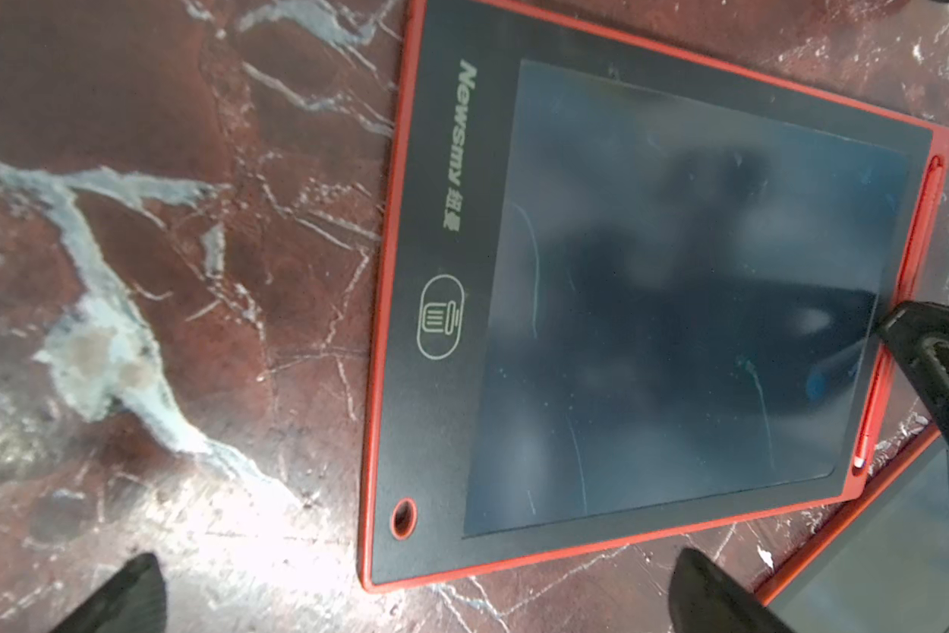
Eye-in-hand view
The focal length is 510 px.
how far from the stylus at (x=918, y=228) are the gripper tips right now
A: 0.231 meters
B: 0.109 meters
Answer: A
